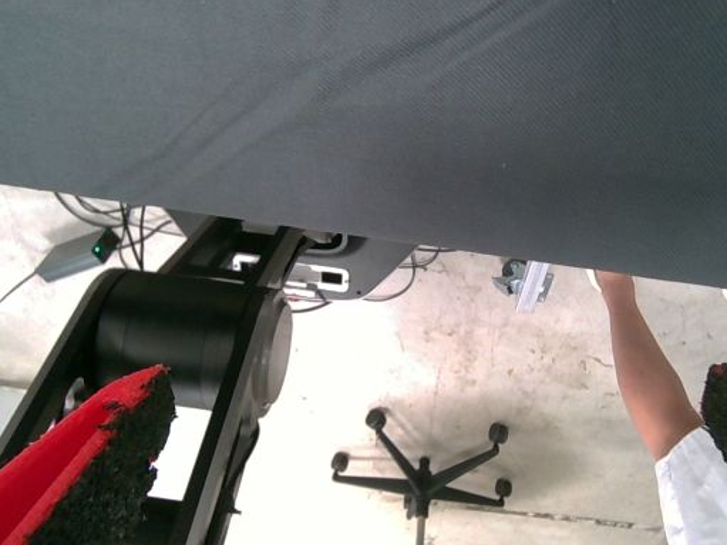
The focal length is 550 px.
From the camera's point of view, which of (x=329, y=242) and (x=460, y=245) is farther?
(x=329, y=242)

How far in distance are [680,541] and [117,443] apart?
964mm

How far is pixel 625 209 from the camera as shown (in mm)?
180

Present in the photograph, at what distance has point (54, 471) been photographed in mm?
72

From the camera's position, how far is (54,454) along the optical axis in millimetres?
74

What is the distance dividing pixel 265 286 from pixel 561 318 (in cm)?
117.0

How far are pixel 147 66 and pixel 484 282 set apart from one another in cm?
135.1

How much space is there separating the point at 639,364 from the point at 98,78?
107.6 cm

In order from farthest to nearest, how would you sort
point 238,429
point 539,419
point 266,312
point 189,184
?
point 539,419 → point 266,312 → point 238,429 → point 189,184

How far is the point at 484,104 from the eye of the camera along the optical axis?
6.38 inches

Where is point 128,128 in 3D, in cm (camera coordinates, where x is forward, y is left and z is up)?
(18.4, 7.8, 4.8)

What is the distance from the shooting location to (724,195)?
17.1cm

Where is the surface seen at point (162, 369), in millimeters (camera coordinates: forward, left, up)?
(95, 34, -16)

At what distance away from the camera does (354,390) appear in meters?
1.873

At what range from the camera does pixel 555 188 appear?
178 millimetres

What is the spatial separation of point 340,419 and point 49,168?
74.40 inches

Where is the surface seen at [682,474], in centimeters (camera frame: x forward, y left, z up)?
(81.3, -48.6, -30.9)

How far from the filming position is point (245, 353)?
466 mm

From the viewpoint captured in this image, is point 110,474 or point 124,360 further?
point 124,360

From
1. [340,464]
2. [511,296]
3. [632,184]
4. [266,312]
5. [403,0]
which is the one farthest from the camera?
[340,464]

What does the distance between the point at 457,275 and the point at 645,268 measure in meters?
1.265

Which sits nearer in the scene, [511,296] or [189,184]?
[189,184]

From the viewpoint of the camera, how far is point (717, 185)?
0.169 m
